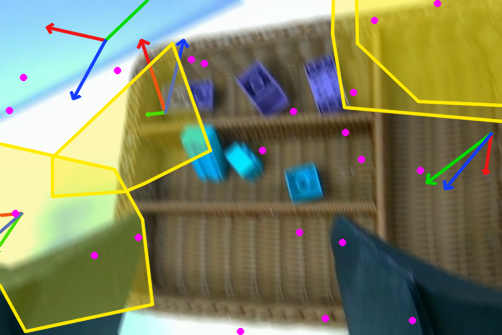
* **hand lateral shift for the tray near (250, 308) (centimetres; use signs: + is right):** 0.7
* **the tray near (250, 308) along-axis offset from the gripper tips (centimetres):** 3.8
